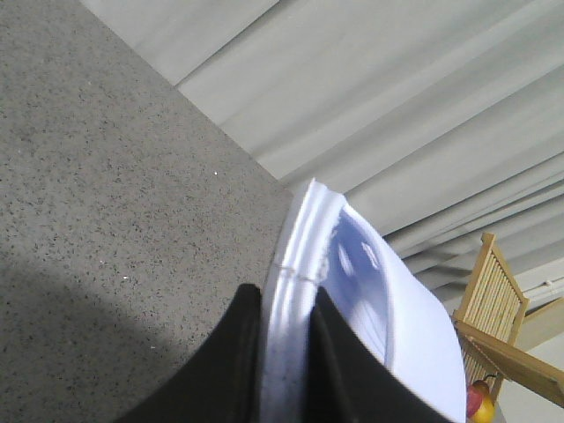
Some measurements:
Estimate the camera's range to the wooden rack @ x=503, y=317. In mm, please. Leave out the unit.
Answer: 1103
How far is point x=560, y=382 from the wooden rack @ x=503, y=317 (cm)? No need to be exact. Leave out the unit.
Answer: 36
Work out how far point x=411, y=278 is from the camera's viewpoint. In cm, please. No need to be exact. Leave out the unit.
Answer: 16
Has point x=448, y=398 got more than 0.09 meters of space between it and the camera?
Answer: yes
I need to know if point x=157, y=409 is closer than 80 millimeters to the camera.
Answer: yes
